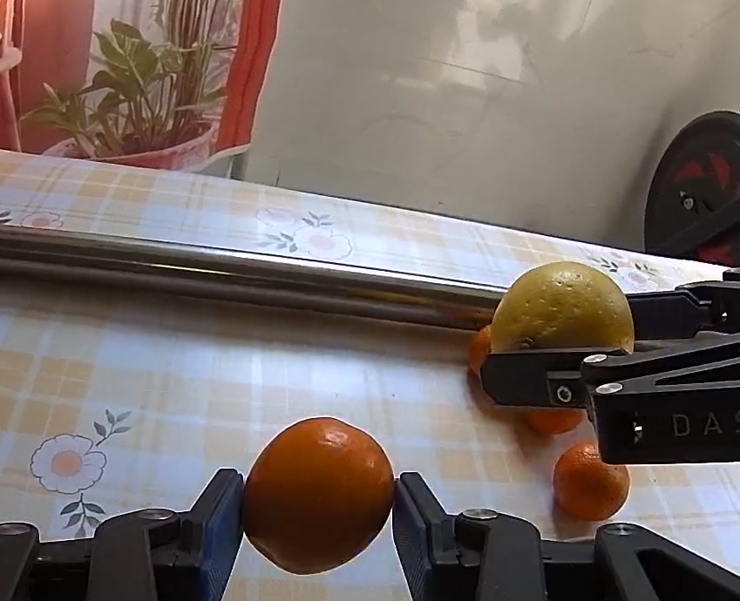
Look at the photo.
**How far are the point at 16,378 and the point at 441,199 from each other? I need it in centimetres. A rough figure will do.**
139 cm

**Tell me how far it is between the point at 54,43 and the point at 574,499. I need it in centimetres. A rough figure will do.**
84 cm

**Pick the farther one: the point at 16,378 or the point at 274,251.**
The point at 274,251

